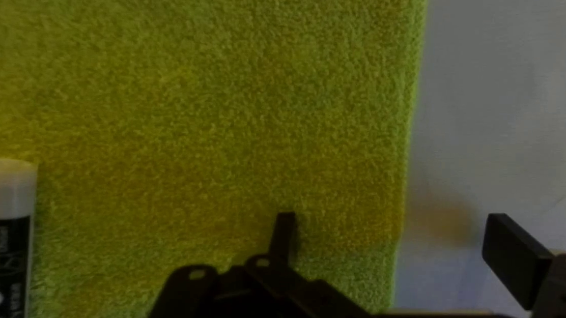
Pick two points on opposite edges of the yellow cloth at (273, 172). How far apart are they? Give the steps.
True span ~ 14.8 cm
Endpoints: (38, 172), (405, 172)
Span in the image = 405 - 38 = 367 px
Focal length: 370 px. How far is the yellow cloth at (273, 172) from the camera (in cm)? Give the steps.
Depth = focal length * true span / span in the image = 370 * 14.8 / 367 = 14.9 cm
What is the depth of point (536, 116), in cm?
15.3
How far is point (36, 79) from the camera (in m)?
0.140
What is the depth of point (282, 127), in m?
0.149
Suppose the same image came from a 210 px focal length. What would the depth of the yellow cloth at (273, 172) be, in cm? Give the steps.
Depth = focal length * true span / span in the image = 210 * 14.8 / 367 = 8.5 cm
